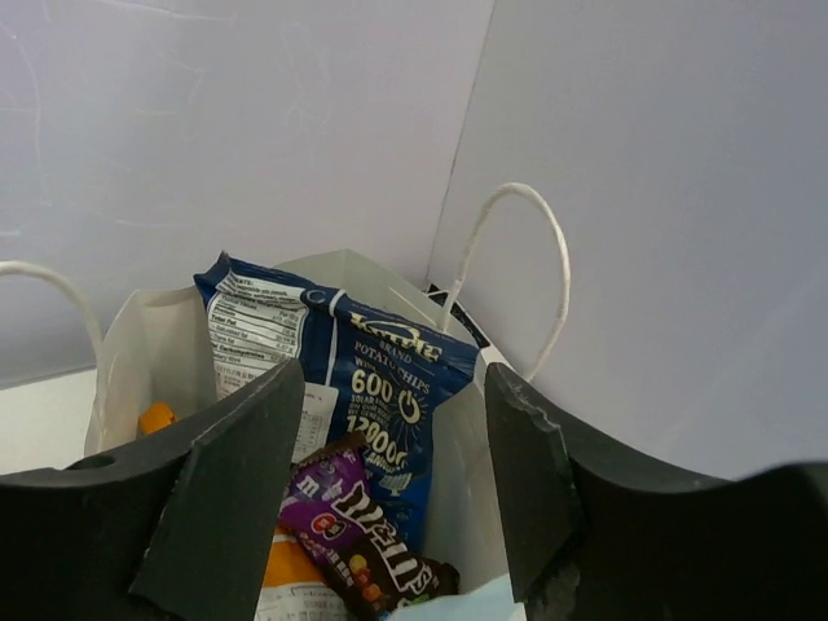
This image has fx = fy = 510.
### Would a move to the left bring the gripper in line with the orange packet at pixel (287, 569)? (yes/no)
yes

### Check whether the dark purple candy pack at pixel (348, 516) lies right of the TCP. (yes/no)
no

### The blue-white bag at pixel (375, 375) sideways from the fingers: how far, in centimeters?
left by 1.2 cm

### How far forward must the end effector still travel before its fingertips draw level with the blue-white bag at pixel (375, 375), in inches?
1.8 in

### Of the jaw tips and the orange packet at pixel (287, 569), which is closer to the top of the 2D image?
the jaw tips

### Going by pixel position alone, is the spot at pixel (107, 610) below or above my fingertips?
below

